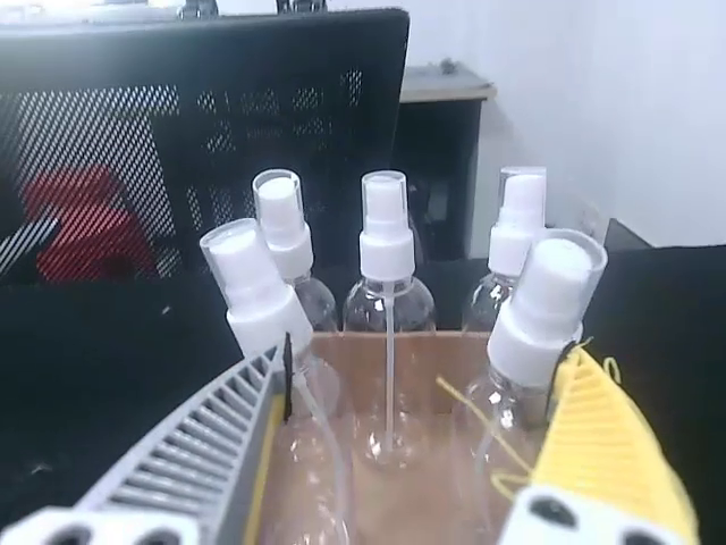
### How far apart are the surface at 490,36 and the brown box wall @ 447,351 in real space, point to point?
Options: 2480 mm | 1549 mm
1549 mm

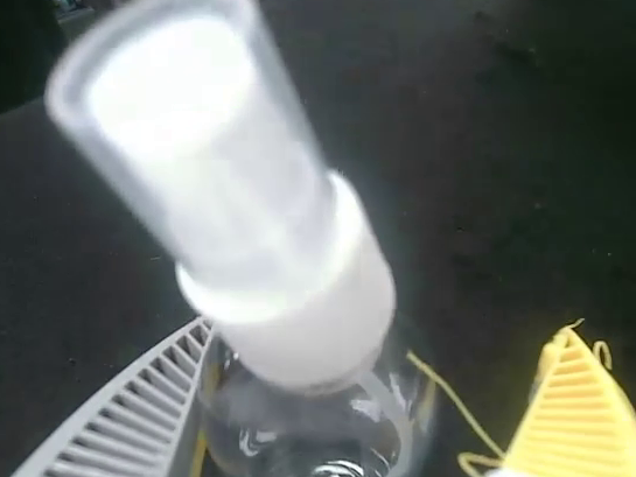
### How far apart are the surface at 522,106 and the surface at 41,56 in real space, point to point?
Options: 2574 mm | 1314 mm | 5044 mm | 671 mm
1314 mm

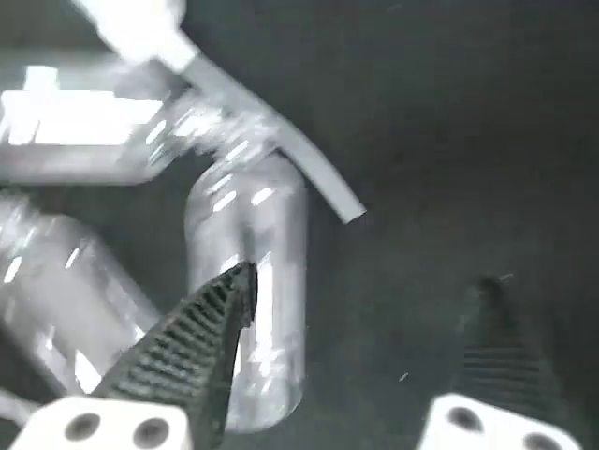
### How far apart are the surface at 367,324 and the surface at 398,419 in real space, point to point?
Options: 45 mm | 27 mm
45 mm

